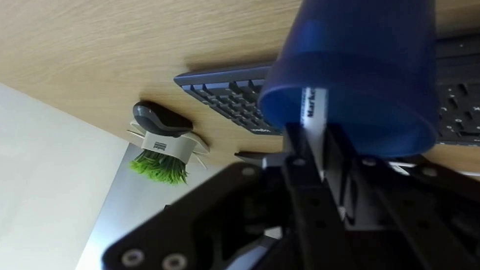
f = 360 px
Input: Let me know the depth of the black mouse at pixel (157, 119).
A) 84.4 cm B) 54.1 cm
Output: B) 54.1 cm
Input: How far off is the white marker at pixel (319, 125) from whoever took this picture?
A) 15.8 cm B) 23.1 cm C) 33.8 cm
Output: A) 15.8 cm
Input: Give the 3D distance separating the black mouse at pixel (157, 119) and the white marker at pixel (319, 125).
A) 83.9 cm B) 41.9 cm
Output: B) 41.9 cm
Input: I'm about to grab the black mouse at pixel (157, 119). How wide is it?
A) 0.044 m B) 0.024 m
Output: A) 0.044 m
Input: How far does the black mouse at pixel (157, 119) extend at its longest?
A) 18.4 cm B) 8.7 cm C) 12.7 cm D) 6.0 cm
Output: B) 8.7 cm
